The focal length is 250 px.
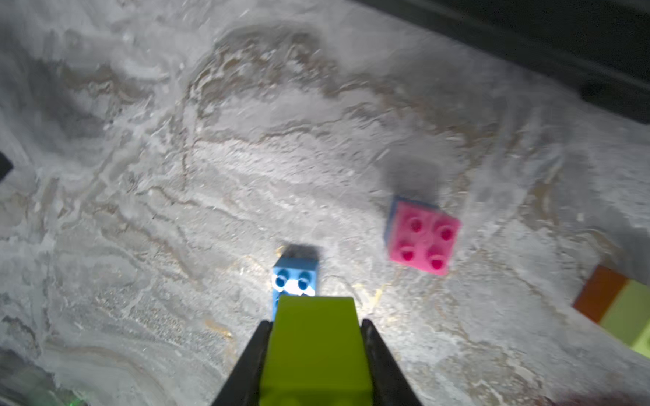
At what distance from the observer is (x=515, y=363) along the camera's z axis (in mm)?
184

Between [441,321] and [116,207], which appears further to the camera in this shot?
[116,207]

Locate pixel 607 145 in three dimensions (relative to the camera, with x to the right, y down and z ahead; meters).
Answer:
(0.174, -0.033, 0.156)

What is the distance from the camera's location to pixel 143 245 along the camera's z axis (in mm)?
208

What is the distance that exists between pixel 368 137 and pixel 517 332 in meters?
0.164

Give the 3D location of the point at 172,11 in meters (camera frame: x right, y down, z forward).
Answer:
(-0.114, -0.134, 0.177)

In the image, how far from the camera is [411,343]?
19.1 cm

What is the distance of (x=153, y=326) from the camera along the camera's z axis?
0.723ft

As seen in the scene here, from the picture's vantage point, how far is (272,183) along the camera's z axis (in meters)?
0.186

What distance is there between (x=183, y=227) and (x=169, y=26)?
14.4 cm

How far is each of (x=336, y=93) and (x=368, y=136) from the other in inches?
1.42

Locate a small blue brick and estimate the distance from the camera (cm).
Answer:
[294,280], 17.7 cm

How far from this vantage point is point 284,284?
177 mm

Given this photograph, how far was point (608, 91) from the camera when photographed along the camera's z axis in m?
0.129

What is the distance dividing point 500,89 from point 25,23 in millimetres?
370

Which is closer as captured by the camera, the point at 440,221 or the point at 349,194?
the point at 440,221

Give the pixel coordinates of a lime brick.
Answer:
(313, 360)

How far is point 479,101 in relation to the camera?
0.529 feet

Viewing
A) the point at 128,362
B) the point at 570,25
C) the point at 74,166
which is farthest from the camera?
the point at 128,362
